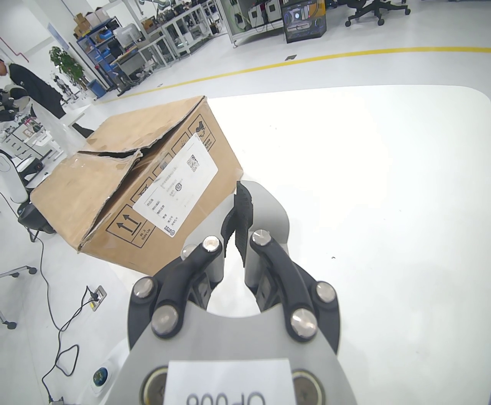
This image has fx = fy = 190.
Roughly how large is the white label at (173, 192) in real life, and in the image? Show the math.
Actual size ≈ 12.4 cm
Endpoints: (152, 222), (206, 150)
Size in pixels = √((206 - 152)² + (222 - 150)²) = 90 px
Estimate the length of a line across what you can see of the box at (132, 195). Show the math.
Actual size ≈ 22.5 cm
Endpoints: (76, 249), (215, 119)
Size in pixels = √((215 - 76)² + (249 - 119)²) = 190 px
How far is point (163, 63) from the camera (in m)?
4.261
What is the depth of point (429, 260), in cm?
18.3
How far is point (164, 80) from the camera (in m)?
3.486
